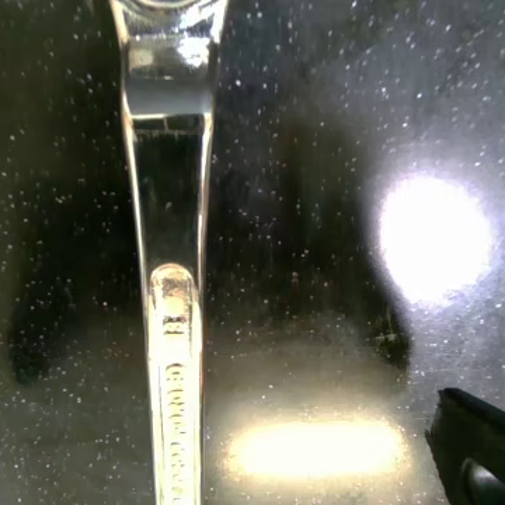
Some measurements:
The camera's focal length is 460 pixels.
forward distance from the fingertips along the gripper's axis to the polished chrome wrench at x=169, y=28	18 mm.
